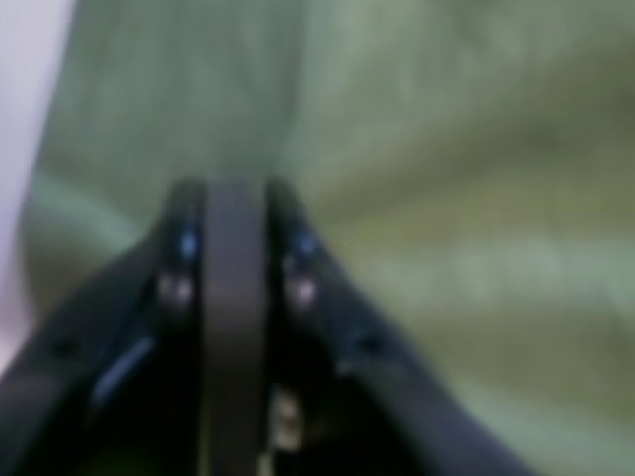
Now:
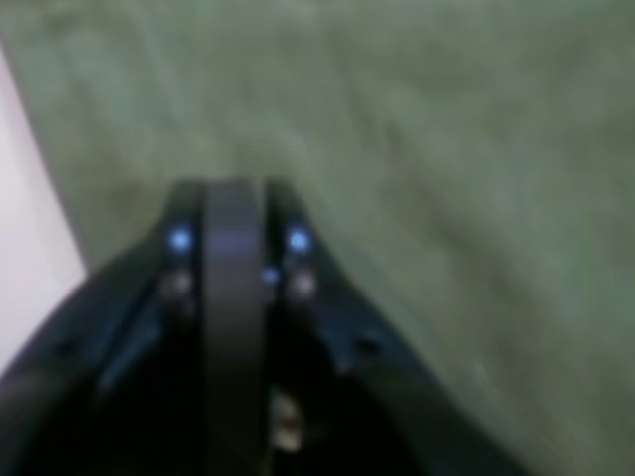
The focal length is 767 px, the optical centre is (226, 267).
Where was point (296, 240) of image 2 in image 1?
on the gripper
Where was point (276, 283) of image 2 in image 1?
on the gripper
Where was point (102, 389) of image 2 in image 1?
on the gripper
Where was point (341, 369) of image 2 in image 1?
on the gripper
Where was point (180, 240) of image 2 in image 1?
on the gripper
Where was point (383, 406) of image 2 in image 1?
on the gripper
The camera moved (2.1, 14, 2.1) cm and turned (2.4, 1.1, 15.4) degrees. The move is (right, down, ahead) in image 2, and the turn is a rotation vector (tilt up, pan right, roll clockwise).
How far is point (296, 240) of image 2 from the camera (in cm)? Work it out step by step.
Match in image 1: it moves with the camera, so can't triangulate
Depth ≈ 10.0 cm
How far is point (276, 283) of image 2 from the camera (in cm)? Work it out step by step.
Match in image 1: it moves with the camera, so can't triangulate
Depth ≈ 9.7 cm
